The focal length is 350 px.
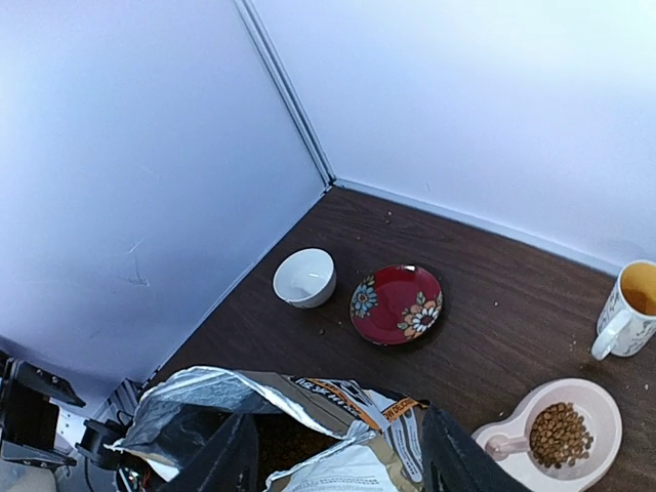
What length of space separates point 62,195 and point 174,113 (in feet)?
0.882

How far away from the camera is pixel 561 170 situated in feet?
1.452

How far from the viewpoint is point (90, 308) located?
0.583 m

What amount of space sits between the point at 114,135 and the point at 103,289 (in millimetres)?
305

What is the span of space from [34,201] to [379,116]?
2.198 ft

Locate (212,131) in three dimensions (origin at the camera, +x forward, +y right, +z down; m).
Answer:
(0.670, -0.251, -0.233)

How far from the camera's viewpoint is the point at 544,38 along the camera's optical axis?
1.062ft

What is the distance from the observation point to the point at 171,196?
2.136 ft

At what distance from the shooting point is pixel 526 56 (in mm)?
361

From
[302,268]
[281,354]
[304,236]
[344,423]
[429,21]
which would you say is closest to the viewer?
[344,423]

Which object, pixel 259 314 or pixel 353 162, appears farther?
pixel 353 162

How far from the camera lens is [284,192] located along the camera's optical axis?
842 mm

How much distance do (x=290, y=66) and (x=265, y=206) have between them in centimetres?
33.2

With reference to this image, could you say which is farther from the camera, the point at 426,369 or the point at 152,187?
the point at 152,187

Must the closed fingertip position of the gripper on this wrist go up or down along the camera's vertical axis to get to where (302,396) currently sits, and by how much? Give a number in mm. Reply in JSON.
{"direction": "down", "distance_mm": 37}

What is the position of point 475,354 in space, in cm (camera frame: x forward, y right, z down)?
(47.1, 21.1, 16.4)

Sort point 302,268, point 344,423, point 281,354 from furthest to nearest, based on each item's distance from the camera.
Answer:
point 302,268, point 281,354, point 344,423

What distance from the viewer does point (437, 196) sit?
0.699 meters

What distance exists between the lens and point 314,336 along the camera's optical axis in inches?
23.46

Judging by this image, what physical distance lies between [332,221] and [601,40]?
0.629 meters

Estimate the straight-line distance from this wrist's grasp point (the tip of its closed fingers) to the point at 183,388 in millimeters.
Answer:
163

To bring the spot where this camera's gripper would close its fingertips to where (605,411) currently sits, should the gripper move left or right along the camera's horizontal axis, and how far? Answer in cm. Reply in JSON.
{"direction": "right", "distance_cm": 33.6}

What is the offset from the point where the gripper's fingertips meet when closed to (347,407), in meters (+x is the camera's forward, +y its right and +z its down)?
(0.123, 0.008, 0.055)

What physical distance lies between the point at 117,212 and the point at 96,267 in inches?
4.62

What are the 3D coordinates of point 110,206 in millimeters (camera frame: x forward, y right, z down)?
(568, -425, -71)

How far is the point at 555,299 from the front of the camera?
1.544 ft

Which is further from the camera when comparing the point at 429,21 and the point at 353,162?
the point at 353,162
